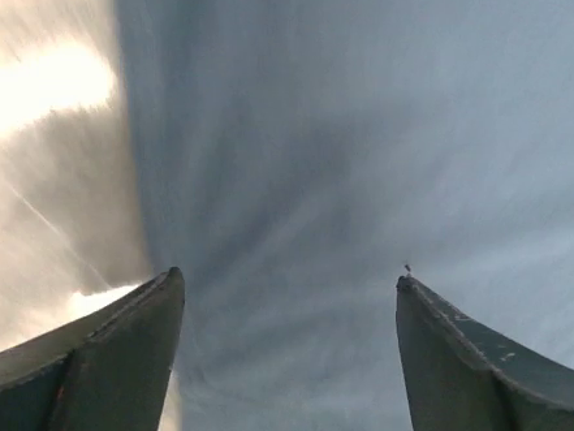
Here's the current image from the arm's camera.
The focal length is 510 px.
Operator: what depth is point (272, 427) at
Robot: About 203 millimeters.
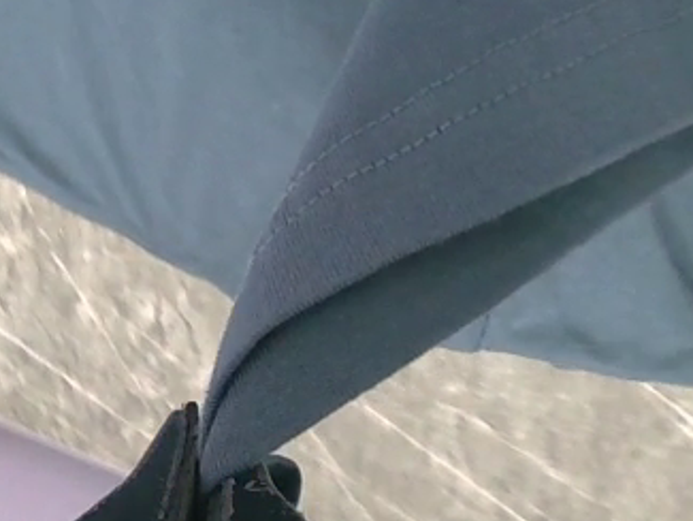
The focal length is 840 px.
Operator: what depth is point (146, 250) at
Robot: About 408 millimeters.
